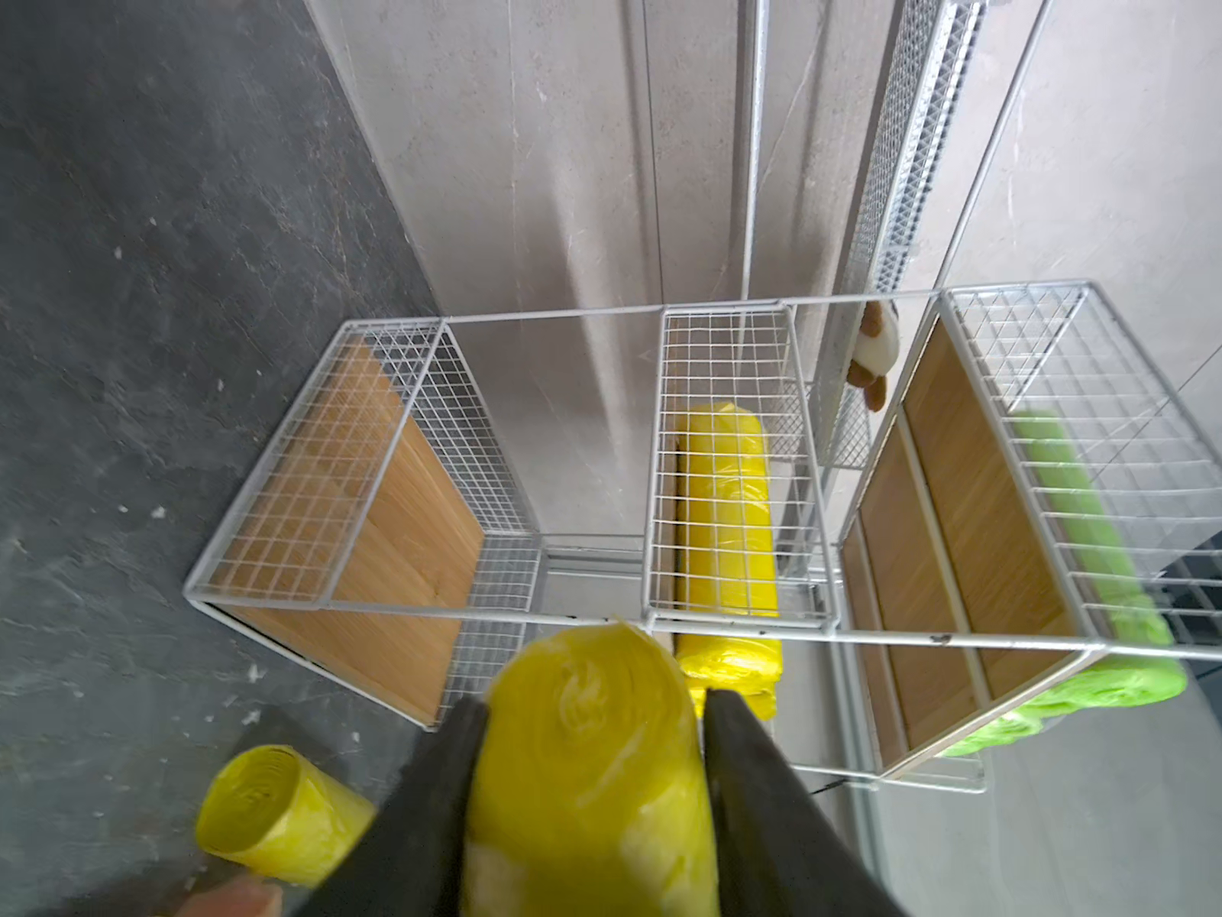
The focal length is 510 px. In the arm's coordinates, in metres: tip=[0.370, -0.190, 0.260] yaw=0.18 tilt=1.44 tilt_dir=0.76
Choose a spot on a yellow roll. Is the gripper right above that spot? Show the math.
Yellow roll: pixel (280, 819)
Spot straight below the gripper: left of the picture
Offset right in the picture ≈ 0.156 m
Offset up in the picture ≈ -0.115 m
Picture right, in the arm's axes = (cos(yaw), sin(yaw)) = (cos(0.18), sin(0.18)) = (0.984, 0.179)
Picture up, in the arm's axes = (-sin(yaw), cos(yaw)) = (-0.179, 0.984)
Move = offset right × picture right + offset up × picture up = 0.156 × (0.984, 0.179) + (-0.115) × (-0.179, 0.984) = (0.174, -0.085) m
Goal = tip + move = (0.370, -0.190) + (0.174, -0.085) = (0.544, -0.275) m
Length of the move = √(0.174² + (-0.085)²) = 0.194 m
Lined up (within 0.02 m)? 0.194 ≥ 0.02, so no
